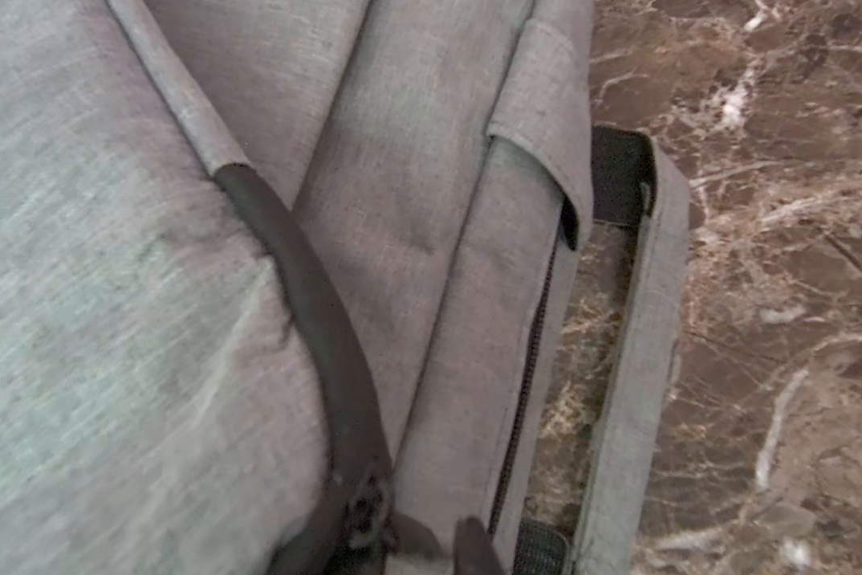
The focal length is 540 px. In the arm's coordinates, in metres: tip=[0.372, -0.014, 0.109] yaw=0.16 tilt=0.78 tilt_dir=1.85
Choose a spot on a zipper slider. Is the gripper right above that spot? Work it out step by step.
Zipper slider: at (366, 511)
Where the gripper would land: (434, 513)
Error right in the image ≈ -0.006 m
Error up in the image ≈ 0.007 m
Image right, in the arm's axes = (cos(yaw), sin(yaw)) = (cos(0.16), sin(0.16)) = (0.987, 0.159)
Image up, in the arm's axes = (-sin(yaw), cos(yaw)) = (-0.159, 0.987)
Move = error right * image right + error up * image up = -0.006 * (0.987, 0.159) + 0.007 * (-0.159, 0.987) = (-0.007, 0.006) m
New position = tip + move = (0.372, -0.014) + (-0.007, 0.006) = (0.365, -0.008) m
Distance to move = sqrt((-0.007)^2 + 0.006^2) = 0.009 m
Lined up (within 0.02 m)? 0.009 < 0.02, so yes
